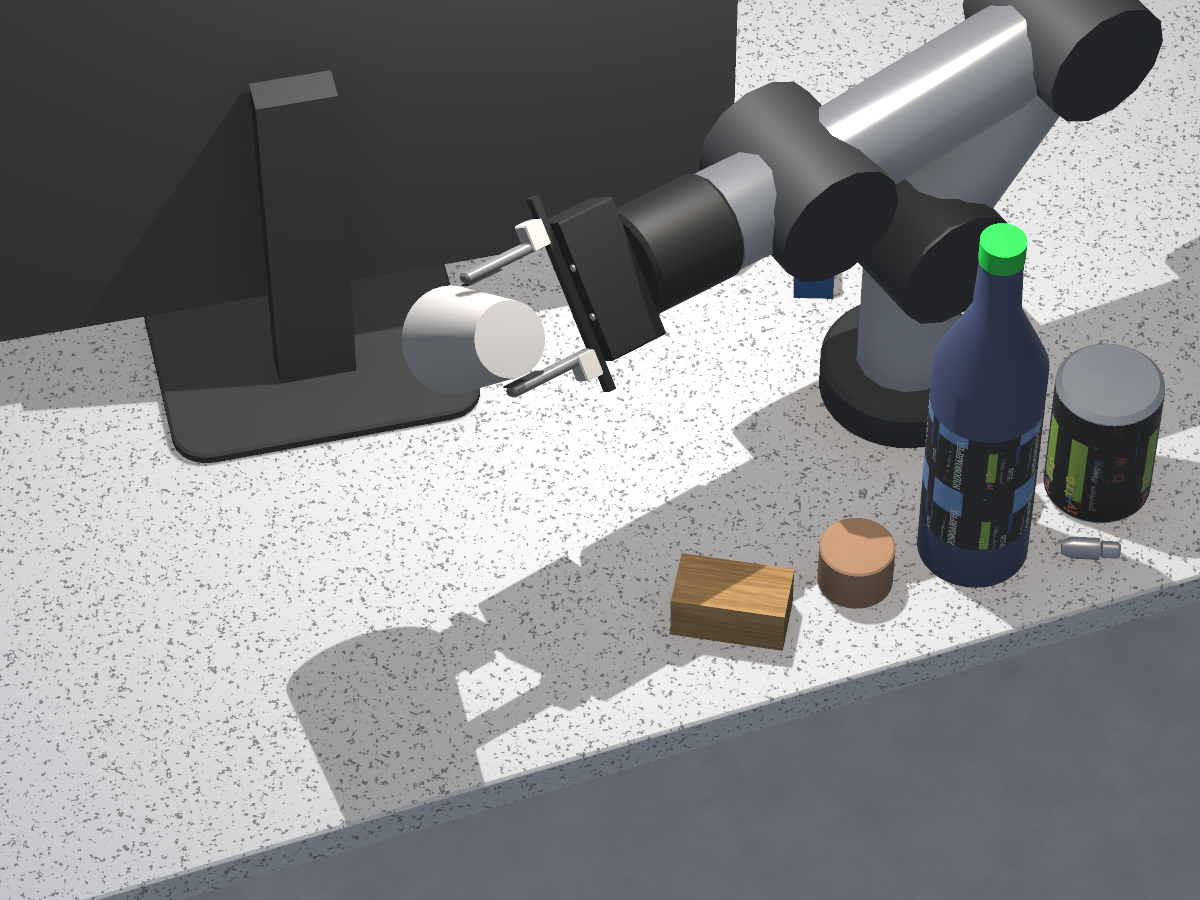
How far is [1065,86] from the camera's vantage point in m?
2.738

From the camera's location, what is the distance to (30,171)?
2779mm

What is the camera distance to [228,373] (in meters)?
2.960

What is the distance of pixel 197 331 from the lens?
9.797 ft

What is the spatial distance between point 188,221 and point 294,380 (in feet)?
0.534

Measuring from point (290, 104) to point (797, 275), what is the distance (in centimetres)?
35.2

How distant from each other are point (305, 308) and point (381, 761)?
34.5 cm

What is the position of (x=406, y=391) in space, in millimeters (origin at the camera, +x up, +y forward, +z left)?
(41, 2948, 136)

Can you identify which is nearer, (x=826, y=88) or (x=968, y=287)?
(x=968, y=287)

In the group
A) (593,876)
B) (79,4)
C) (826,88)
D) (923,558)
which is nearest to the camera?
(79,4)

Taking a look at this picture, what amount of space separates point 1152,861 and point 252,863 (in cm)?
133.7

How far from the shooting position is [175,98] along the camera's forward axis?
276.1 cm

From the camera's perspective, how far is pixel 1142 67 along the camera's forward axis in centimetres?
277.3

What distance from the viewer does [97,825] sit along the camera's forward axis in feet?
8.907

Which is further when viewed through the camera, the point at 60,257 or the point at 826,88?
the point at 826,88

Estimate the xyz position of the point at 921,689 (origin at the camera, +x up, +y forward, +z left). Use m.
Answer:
(-0.226, 3.955, -0.304)

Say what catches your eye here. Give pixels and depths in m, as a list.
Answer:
- block [731, 601]: 2.790 m
- monitor [318, 179]: 2.811 m

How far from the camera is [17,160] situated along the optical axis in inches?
109.02
